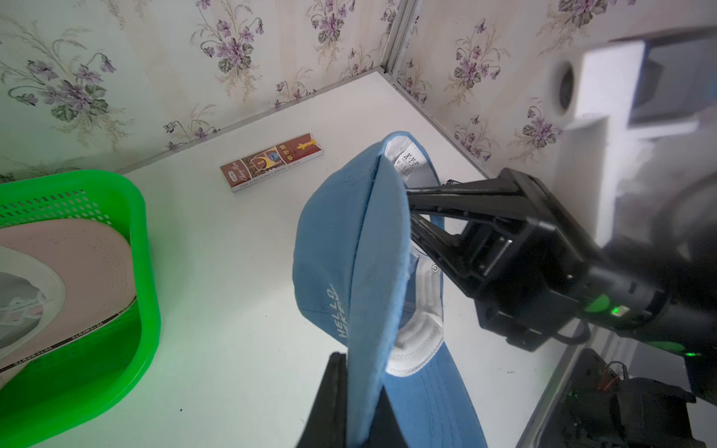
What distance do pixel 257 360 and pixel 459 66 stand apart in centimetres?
72.0

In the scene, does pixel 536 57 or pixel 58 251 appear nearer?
pixel 58 251

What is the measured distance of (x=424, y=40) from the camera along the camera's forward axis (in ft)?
2.12

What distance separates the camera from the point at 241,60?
0.46m

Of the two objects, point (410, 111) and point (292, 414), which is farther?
point (410, 111)

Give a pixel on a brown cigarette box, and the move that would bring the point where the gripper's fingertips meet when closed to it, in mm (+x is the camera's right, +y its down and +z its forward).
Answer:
(271, 162), offset (-156, -153, 381)

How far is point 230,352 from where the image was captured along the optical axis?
0.35m

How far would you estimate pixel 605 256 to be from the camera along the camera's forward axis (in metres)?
0.12

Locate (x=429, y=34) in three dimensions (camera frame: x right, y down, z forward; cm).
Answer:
(19.1, -44.0, 63.2)

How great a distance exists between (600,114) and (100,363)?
0.52 metres

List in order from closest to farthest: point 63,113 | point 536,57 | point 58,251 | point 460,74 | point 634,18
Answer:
1. point 58,251
2. point 63,113
3. point 634,18
4. point 536,57
5. point 460,74

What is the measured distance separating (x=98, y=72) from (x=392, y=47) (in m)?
0.63

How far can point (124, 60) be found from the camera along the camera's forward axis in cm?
35.6

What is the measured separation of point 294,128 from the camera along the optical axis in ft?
1.78

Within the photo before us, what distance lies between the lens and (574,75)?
10.8 cm

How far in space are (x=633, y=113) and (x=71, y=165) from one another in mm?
638

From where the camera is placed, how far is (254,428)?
32.2 centimetres

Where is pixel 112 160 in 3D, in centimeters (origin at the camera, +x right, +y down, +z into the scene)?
(-41.4, -9.8, 43.0)

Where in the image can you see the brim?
(430, 403)

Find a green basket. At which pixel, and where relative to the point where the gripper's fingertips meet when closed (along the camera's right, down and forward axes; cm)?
(146, 267), offset (-23.9, 0.0, 19.3)
